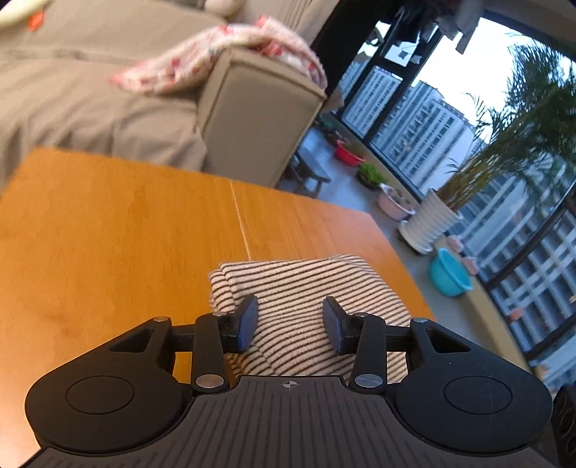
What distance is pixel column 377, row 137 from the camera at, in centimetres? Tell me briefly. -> The estimated depth of pixel column 377, row 137 from the camera is 275.0 cm.
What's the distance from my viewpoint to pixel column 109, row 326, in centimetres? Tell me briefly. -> The depth of pixel column 109, row 326 is 14.7 cm.
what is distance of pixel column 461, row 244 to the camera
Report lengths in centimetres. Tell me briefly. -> Pixel column 461, row 244 is at a depth of 180.1 cm.
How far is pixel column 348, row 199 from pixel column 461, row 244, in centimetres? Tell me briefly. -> A string stretched from pixel column 348, row 199 to pixel column 461, row 244 would measure 98.2 cm.
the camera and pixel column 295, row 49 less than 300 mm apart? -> Nope
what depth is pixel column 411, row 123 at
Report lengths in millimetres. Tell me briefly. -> In camera coordinates, pixel column 411, row 123 has a depth of 2366 mm.
